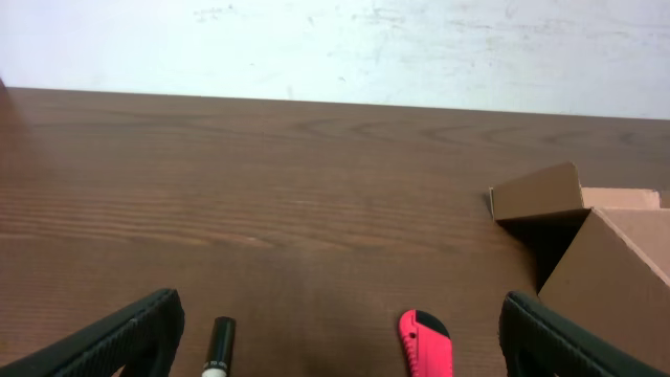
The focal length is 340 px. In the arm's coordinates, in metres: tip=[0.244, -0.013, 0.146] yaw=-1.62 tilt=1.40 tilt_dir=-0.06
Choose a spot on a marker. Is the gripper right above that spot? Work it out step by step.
Marker: at (220, 354)
Where the gripper would land: below the picture
Error right in the picture ≈ -0.069 m
Error up in the picture ≈ 0.061 m
Picture right, in the arm's axes = (cos(yaw), sin(yaw)) = (cos(-1.62), sin(-1.62)) = (-0.049, -0.999)
Picture up, in the arm's axes = (-sin(yaw), cos(yaw)) = (0.999, -0.049)
Move = error right × picture right + error up × picture up = -0.069 × (-0.049, -0.999) + 0.061 × (0.999, -0.049) = (0.064, 0.066) m
New position = tip + move = (0.244, -0.013) + (0.064, 0.066) = (0.308, 0.053) m
Length of the move = √(0.064² + 0.066²) = 0.092 m
Lined up (within 0.02 m)? 0.092 ≥ 0.02, so no
